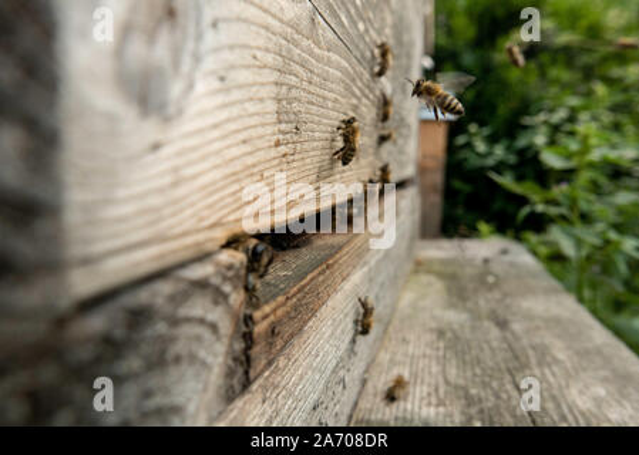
What is the longest dimension of the flying bee @ column 441, row 94?
0.6 in.
